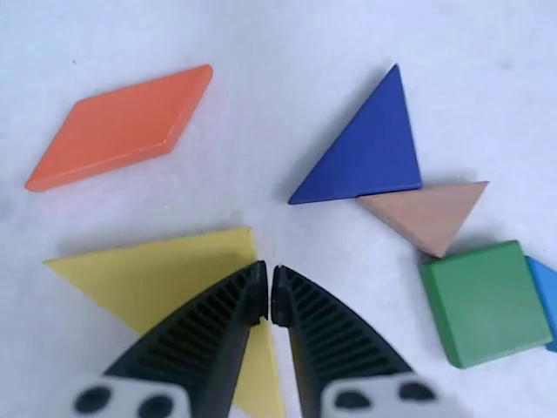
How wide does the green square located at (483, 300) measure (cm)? 3.8 cm
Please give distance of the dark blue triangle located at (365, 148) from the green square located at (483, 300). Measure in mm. 71 mm
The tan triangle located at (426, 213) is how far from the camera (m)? 0.148 m
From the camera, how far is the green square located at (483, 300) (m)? 0.145 m
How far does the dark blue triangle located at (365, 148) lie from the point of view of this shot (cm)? 14.8 cm
